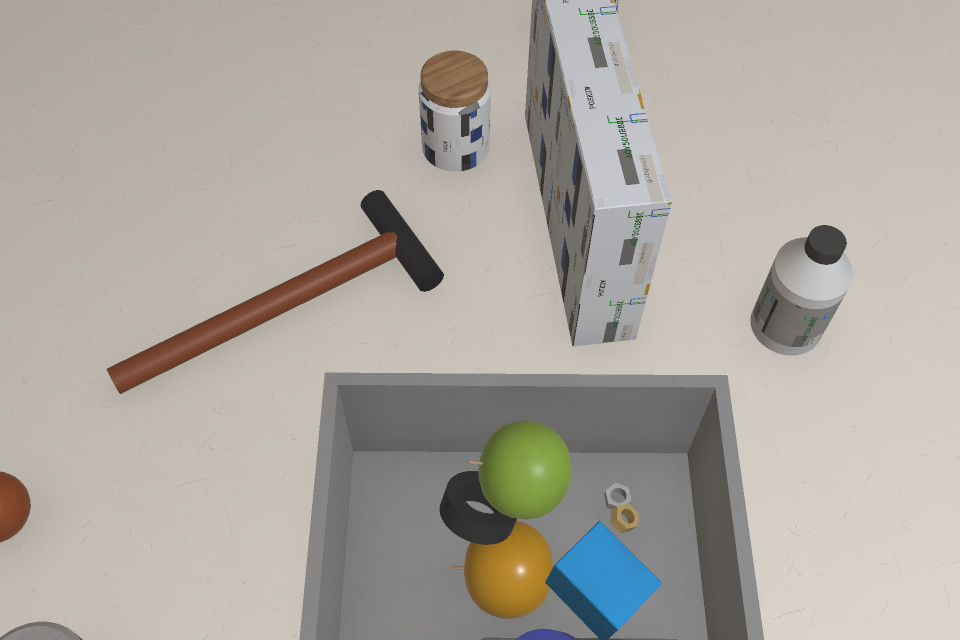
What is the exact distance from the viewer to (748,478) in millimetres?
857

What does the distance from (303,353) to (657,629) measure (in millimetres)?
380

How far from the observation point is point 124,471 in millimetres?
857

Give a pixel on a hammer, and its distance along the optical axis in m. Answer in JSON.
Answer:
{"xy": [290, 294], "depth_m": 0.922}

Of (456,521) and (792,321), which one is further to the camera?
(792,321)

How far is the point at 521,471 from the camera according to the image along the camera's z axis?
27.61 inches

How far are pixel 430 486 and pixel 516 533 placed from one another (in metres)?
0.115

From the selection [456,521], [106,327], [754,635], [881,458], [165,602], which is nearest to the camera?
[754,635]

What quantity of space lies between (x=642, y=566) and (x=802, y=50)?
0.666m

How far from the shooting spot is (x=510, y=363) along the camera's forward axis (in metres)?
0.913

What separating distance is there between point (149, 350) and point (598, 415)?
388 mm

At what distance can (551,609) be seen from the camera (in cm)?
79.6

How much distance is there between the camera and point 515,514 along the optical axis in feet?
2.355

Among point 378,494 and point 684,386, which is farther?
point 378,494

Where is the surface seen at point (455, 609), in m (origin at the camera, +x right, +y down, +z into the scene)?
(-0.019, 0.222, 0.796)

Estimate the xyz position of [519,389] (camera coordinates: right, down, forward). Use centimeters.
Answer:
(2.9, 5.2, 77.0)

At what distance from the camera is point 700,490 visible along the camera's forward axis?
2.671ft

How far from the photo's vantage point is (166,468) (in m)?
0.859
